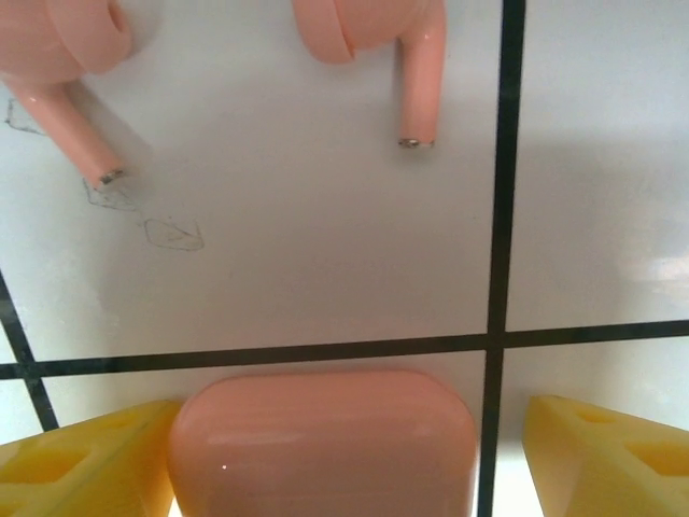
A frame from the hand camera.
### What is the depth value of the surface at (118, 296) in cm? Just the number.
8.5

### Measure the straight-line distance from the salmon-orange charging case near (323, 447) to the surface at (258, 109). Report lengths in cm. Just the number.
6.1

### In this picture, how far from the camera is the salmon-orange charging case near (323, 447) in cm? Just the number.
7.6

